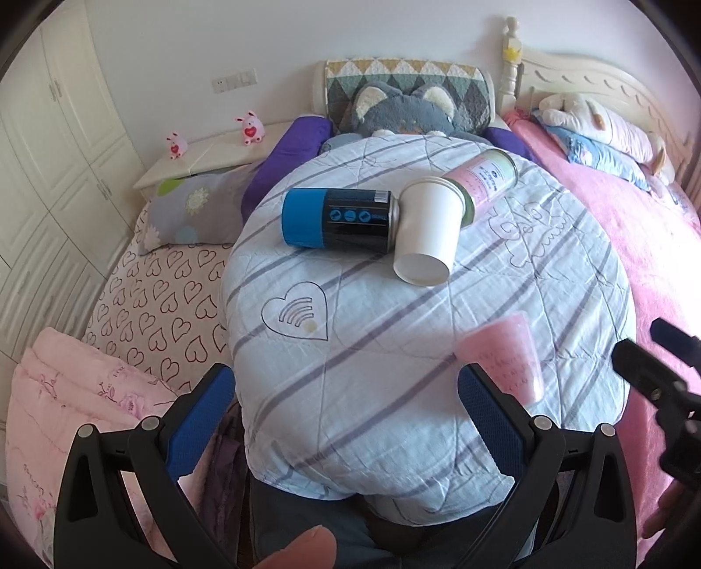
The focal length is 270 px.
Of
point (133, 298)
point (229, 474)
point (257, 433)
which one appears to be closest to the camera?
point (257, 433)

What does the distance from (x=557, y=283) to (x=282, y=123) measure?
1.406 m

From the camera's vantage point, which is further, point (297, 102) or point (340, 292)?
point (297, 102)

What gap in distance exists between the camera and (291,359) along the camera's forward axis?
0.742 feet

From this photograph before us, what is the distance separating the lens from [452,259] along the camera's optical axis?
0.749ft

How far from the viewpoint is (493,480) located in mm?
149

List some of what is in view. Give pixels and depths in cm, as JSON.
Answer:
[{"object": "nightstand", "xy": [205, 158], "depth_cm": 109.8}, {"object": "blue-and-black can", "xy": [337, 218], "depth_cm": 25.1}, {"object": "pink-green canister", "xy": [482, 179], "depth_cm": 26.0}]

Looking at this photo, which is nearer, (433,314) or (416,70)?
(433,314)

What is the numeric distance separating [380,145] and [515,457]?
0.487m

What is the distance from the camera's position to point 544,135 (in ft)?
2.556

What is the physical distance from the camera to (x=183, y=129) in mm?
1211

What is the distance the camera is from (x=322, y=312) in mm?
249

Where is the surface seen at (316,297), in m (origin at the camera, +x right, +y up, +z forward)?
(-0.026, -0.009, 0.259)

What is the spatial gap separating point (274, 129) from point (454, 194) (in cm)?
124.6

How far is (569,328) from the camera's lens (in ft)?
0.671

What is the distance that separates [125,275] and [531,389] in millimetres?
1418

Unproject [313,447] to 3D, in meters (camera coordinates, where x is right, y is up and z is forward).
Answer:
(-0.025, -0.129, 0.191)

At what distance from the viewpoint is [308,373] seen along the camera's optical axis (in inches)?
8.57
